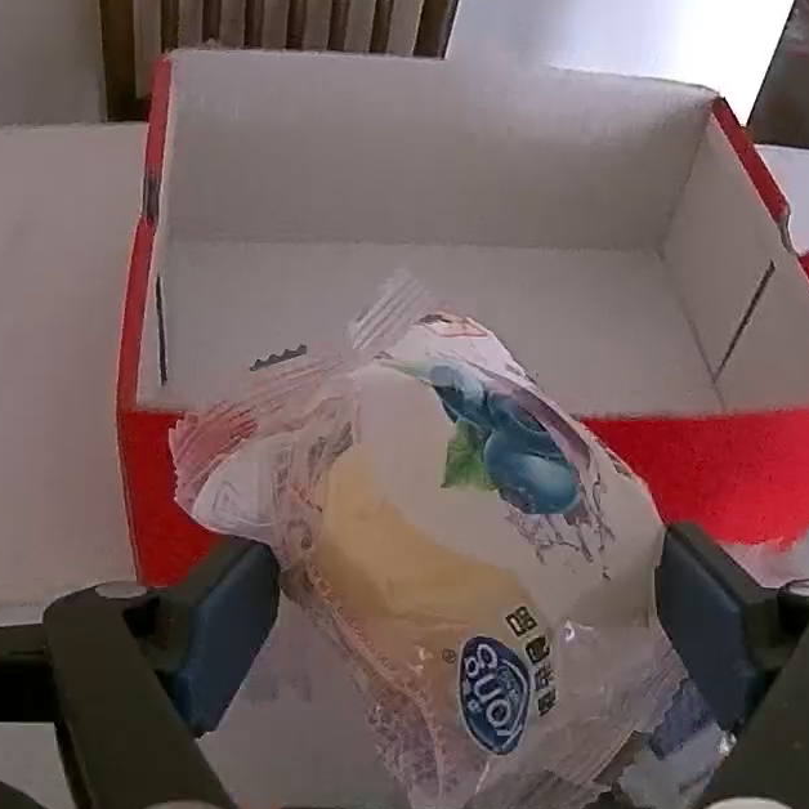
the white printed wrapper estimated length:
8 cm.
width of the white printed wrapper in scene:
5 cm.
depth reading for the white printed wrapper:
13 cm.
